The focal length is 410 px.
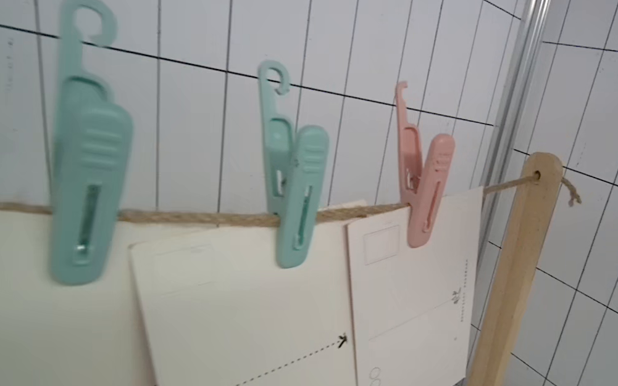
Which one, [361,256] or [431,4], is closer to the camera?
[361,256]

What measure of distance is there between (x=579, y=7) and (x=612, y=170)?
0.764 ft

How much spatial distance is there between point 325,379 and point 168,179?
12.36 inches

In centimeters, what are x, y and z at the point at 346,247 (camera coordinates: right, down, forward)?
(1.9, 2.5, 20.1)

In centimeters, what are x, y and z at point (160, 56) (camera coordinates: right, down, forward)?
(-12.3, -11.1, 43.7)

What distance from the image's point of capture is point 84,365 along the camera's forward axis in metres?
0.160

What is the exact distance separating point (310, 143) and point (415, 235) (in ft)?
0.273

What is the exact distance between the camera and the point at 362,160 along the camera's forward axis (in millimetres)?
580

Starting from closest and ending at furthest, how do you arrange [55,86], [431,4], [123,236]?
[123,236]
[55,86]
[431,4]

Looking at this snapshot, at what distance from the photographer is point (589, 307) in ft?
1.719

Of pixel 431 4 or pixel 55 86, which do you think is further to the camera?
pixel 431 4

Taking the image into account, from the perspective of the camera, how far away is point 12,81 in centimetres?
39.8

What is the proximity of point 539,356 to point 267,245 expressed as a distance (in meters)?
0.614

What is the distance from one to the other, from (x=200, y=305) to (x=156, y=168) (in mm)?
314

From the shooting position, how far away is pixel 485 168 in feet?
2.272

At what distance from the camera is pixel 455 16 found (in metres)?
0.572

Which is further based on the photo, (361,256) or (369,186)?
(369,186)

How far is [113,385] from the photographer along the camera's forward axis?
0.166 m

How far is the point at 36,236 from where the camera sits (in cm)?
14.4

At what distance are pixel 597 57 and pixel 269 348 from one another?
59.8 cm

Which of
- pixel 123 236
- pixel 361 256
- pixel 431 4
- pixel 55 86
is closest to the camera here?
pixel 123 236

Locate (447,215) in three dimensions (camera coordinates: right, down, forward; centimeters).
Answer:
(8.1, 1.2, 23.2)

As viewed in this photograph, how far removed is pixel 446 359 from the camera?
0.262 meters
